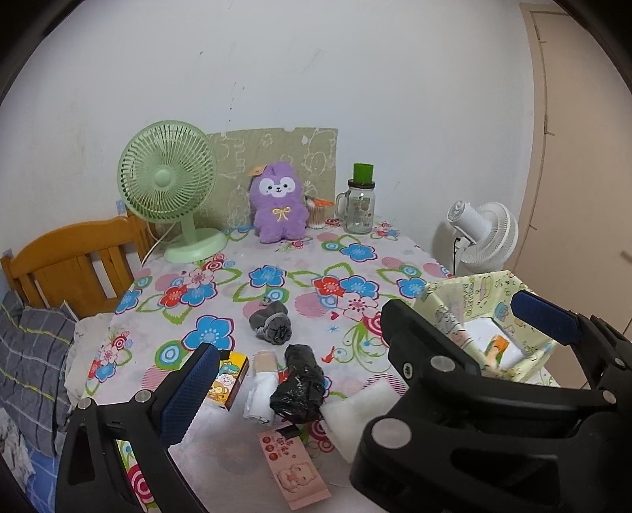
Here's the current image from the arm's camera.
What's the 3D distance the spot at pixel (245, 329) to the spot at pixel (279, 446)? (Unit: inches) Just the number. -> 7.4
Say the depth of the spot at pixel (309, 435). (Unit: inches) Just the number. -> 8.5
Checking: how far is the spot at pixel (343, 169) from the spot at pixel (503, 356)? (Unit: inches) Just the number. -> 25.1
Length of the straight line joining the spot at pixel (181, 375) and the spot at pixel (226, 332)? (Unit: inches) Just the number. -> 10.9
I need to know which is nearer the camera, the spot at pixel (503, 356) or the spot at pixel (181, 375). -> spot at pixel (181, 375)
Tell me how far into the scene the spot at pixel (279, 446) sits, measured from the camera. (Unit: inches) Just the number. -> 7.8
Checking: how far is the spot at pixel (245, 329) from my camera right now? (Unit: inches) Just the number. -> 13.7
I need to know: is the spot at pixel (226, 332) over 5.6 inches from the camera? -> Yes.
